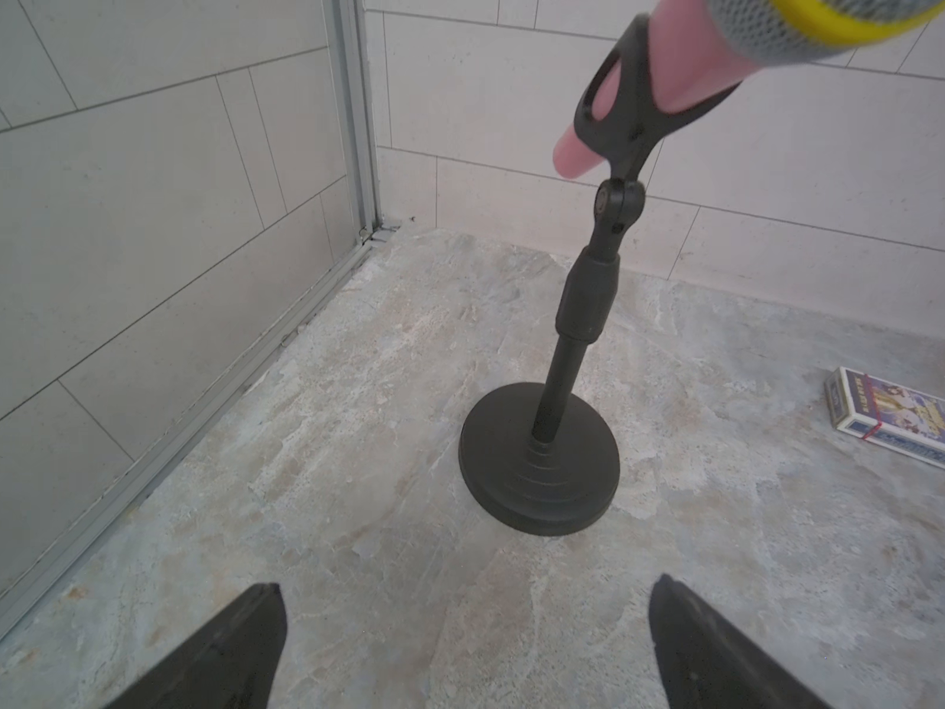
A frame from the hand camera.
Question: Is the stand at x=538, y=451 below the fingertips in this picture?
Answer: no

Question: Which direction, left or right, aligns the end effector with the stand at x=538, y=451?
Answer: right

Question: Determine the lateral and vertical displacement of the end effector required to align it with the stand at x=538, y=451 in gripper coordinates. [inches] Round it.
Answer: 2 in right, 3 in down

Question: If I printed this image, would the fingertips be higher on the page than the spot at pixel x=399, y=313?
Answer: no

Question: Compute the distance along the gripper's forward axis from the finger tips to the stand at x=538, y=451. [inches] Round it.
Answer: approx. 6 in

